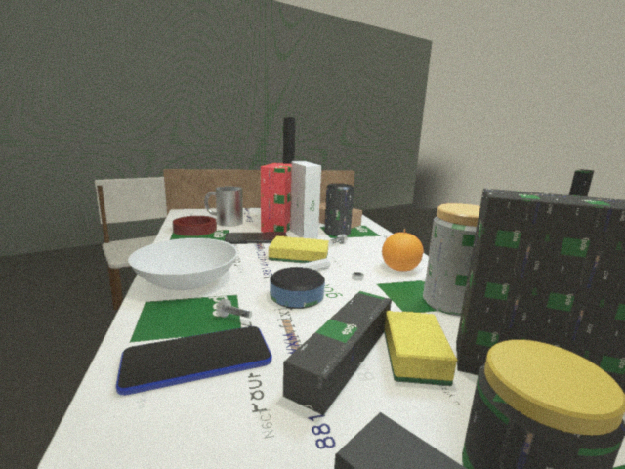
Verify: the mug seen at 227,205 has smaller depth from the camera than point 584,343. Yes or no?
no
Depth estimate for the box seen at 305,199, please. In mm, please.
803
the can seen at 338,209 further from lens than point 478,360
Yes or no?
yes
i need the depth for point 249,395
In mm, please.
353
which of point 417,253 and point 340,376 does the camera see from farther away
point 417,253
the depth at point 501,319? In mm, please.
369
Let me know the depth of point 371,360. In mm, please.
414
